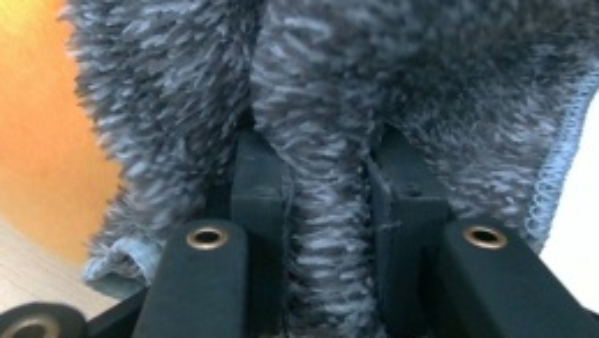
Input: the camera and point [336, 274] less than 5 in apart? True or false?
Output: True
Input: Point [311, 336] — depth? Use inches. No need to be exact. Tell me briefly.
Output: The distance from the camera to point [311, 336] is 3 in.
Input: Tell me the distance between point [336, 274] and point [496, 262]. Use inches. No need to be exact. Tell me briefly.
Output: Straight-line distance, point [336, 274] to point [496, 262]: 1 in.
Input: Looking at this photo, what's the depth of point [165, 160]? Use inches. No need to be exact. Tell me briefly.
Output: The range from the camera to point [165, 160] is 3 in.
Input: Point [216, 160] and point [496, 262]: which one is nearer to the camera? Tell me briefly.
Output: Of point [216, 160] and point [496, 262], the shallower in depth is point [496, 262].
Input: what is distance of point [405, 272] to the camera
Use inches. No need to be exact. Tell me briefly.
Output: Looking through the camera, point [405, 272] is about 3 in away.
